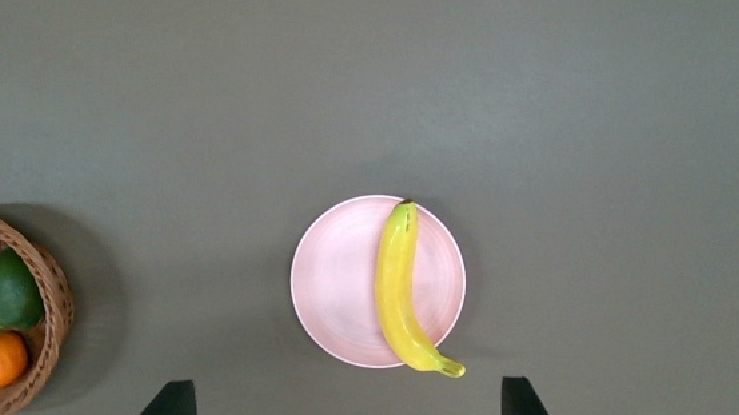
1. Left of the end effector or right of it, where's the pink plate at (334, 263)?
Left.
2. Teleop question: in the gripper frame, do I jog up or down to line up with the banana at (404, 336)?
Down.
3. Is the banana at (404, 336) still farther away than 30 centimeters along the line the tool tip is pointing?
Yes.
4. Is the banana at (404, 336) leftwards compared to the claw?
No.
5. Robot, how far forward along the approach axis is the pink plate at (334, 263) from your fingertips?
43.4 centimeters.
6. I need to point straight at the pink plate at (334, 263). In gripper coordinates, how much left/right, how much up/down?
Left by 4.3 centimeters; down by 6.5 centimeters.
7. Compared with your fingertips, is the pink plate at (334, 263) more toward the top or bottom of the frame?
Top.
